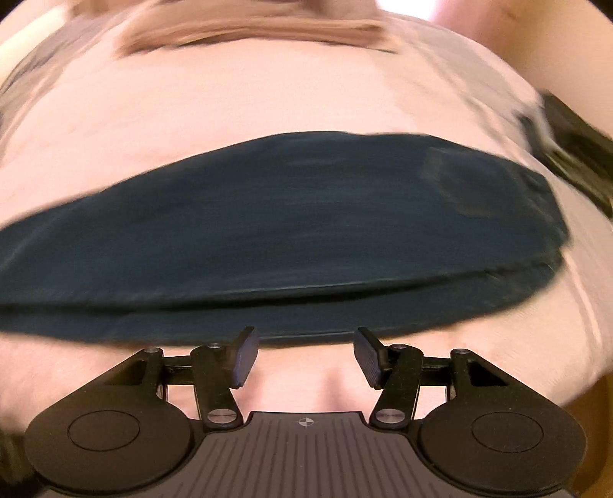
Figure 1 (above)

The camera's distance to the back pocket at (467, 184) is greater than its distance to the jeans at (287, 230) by 2.2 inches.
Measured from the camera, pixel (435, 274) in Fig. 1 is 9.9 inches away.
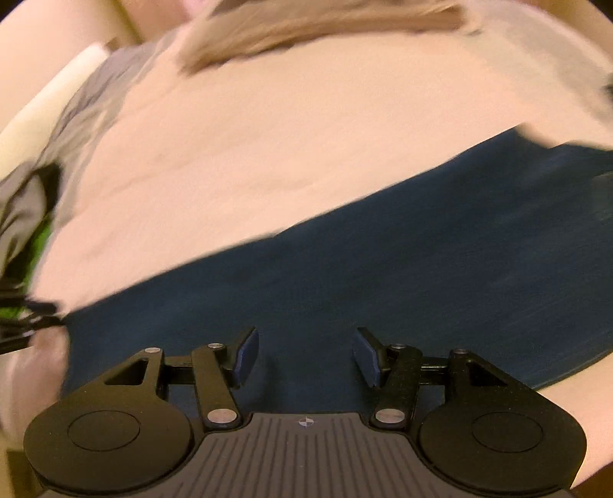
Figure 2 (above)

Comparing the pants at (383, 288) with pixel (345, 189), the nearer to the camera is the pants at (383, 288).
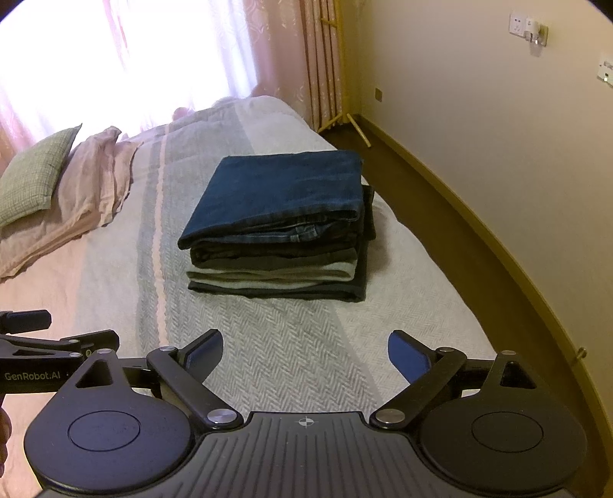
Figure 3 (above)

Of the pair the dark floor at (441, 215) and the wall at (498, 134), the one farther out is the dark floor.
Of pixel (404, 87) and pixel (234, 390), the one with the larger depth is pixel (404, 87).
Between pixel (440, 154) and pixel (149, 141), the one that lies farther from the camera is pixel (440, 154).
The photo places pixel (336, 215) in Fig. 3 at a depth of 15.5 inches.
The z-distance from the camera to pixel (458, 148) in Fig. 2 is 9.8 inches.
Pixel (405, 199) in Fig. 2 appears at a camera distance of 8.2 inches.
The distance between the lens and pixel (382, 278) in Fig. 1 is 9.6 inches.
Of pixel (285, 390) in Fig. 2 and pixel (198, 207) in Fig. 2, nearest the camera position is pixel (285, 390) in Fig. 2.
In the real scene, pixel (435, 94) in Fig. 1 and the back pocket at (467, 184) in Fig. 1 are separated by 12.2 inches, point to point.
